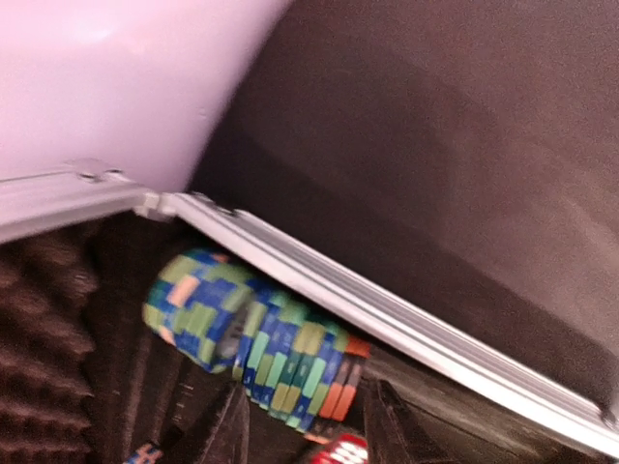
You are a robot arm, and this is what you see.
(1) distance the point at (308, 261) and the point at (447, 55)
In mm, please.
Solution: 86 mm
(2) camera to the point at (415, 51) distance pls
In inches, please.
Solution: 3.9 in
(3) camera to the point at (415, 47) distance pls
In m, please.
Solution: 0.100 m
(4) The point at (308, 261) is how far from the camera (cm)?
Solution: 10.5 cm
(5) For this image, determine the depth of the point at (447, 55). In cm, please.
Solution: 9.6 cm
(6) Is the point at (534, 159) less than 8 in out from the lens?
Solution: Yes
